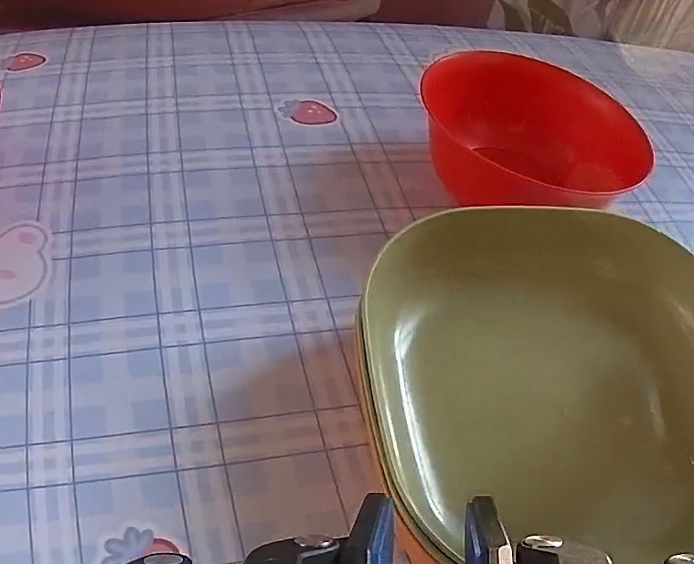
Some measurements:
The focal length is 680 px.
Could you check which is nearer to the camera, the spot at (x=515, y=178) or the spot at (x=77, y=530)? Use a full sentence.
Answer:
Depth-wise, of the spot at (x=515, y=178) and the spot at (x=77, y=530), the nearer is the spot at (x=77, y=530).
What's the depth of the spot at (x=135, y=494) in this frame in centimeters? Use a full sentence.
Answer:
The estimated depth of the spot at (x=135, y=494) from the camera is 20.5 centimeters.
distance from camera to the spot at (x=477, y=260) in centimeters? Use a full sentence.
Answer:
The camera is separated from the spot at (x=477, y=260) by 24.4 centimeters.
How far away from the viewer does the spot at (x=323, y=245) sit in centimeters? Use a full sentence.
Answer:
From the viewpoint of this photo, the spot at (x=323, y=245) is 29.4 centimeters away.
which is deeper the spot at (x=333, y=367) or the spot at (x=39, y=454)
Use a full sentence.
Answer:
As for the spot at (x=333, y=367) and the spot at (x=39, y=454), the farther away is the spot at (x=333, y=367).
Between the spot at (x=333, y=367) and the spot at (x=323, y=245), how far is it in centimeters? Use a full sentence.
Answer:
The vector from the spot at (x=323, y=245) to the spot at (x=333, y=367) has a length of 6.4 centimeters.
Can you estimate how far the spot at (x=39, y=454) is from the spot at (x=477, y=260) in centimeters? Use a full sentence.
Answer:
The segment joining the spot at (x=477, y=260) and the spot at (x=39, y=454) has a length of 16.8 centimeters.
